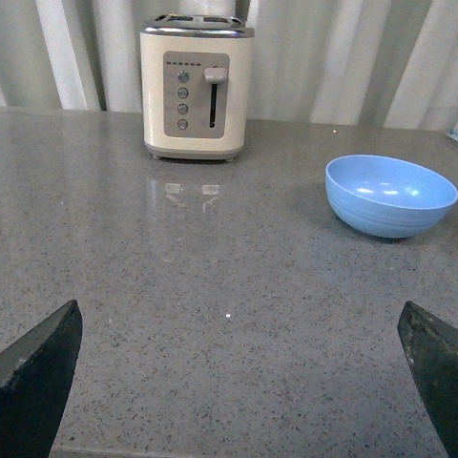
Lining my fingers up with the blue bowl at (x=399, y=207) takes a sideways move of 0.18 m right.
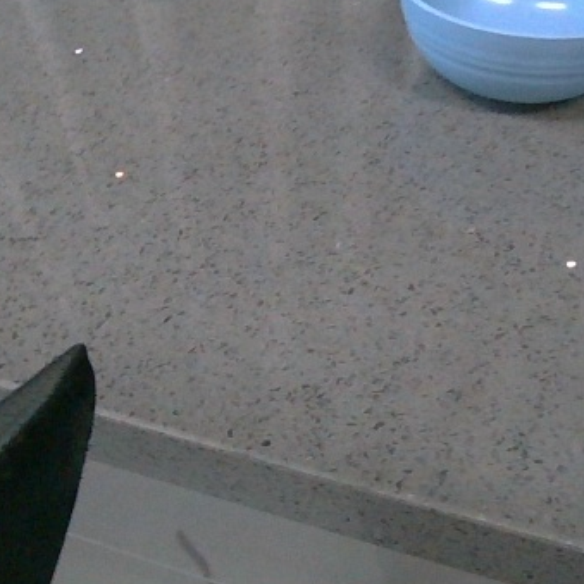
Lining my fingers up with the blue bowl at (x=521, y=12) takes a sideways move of 0.12 m right.
